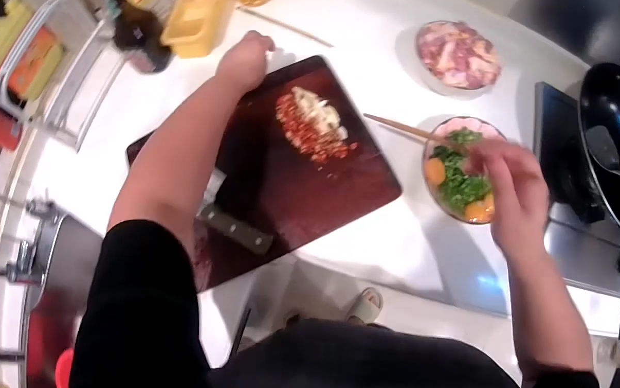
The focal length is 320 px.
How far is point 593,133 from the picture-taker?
0.41 m

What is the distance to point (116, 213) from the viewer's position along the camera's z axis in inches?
9.60

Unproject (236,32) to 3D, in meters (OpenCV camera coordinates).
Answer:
(-0.154, -0.322, 0.569)

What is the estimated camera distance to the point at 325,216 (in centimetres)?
46.3

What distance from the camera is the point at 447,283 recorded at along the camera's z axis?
44.5cm

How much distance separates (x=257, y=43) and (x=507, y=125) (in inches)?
18.36

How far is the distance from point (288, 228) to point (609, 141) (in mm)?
632

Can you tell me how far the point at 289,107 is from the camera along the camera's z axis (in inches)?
19.13

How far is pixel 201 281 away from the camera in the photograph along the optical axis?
44.6 centimetres

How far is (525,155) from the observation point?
0.21 m

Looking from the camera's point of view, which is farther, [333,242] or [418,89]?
[418,89]

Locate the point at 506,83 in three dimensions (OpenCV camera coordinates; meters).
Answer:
(0.391, -0.221, 0.520)

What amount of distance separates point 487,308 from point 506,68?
0.48 meters

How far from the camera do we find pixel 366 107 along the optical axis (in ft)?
1.67

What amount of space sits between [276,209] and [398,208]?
0.19 m

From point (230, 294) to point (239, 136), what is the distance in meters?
0.24

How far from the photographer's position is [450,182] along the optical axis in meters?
0.44

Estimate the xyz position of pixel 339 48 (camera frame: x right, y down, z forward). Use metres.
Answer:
(0.052, -0.276, 0.555)

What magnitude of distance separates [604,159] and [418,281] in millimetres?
427

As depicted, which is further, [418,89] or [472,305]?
[418,89]
